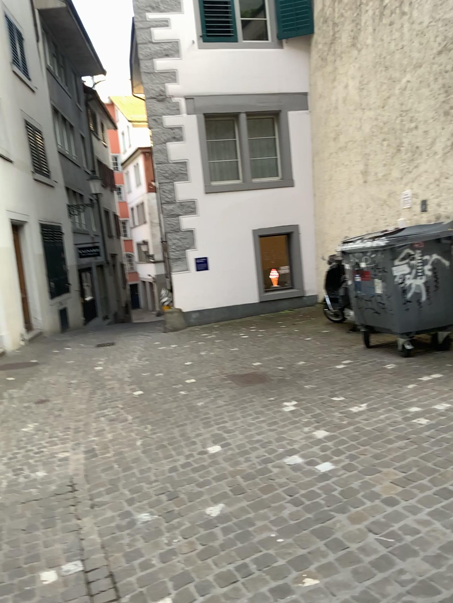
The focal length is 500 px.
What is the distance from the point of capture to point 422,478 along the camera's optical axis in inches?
105

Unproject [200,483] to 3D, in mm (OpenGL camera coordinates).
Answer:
(-154, -1163, -3104)

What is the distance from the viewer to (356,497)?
102 inches

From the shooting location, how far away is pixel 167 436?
4.02 meters

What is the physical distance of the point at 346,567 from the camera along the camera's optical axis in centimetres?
210

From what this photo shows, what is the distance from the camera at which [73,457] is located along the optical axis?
3834 millimetres

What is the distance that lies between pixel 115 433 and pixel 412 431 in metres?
2.38

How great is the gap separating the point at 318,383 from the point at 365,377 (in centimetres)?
44

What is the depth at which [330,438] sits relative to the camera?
340 cm

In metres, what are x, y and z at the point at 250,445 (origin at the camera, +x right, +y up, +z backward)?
(0.17, -1.06, -3.55)

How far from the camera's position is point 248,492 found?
9.42ft

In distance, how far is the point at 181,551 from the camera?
243 centimetres

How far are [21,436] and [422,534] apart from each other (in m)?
3.39

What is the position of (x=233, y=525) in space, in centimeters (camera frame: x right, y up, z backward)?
(4, -117, -256)

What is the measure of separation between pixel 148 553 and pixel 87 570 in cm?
30

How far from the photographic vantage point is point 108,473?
3479mm
